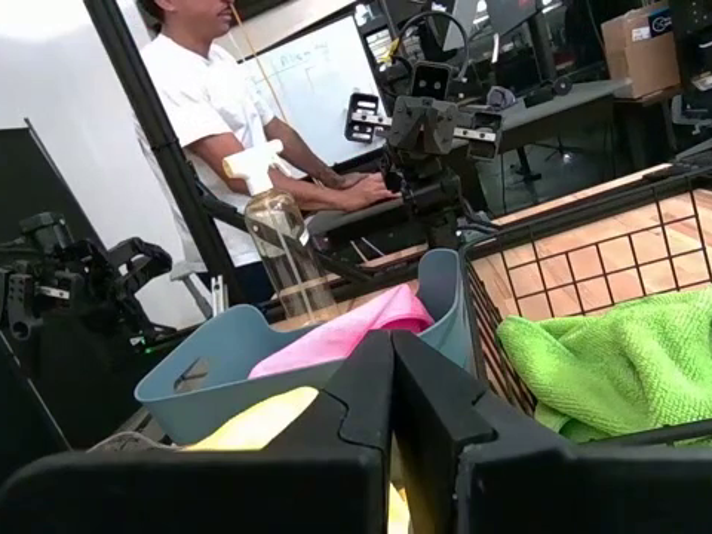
Can you tell if pixel x=190, y=343 is closer to the camera than pixel x=338, y=55? Answer yes or no. yes
Can you tell if pixel x=335, y=236 is closer to the camera than pixel x=607, y=25? Answer yes or no. yes
Can you tell if pixel x=562, y=244 is closer to the camera than pixel x=80, y=414? Answer yes or no. yes
What is the depth value of pixel x=601, y=94 (millimetres)? No need to be exact. Answer in a sentence. In this image, the depth of pixel x=601, y=94 is roughly 1040 millimetres.
How far is it from pixel x=601, y=94 over to pixel x=190, y=343 (millimetres)? No need to be exact. Answer in a sentence. Pixel x=601, y=94 and pixel x=190, y=343 sit about 997 millimetres from each other.
need distance pixel x=338, y=55 to pixel x=607, y=25
Answer in millimetres. No need to be exact. Answer in a sentence. From pixel x=338, y=55 to pixel x=607, y=25 it is 1648 millimetres.
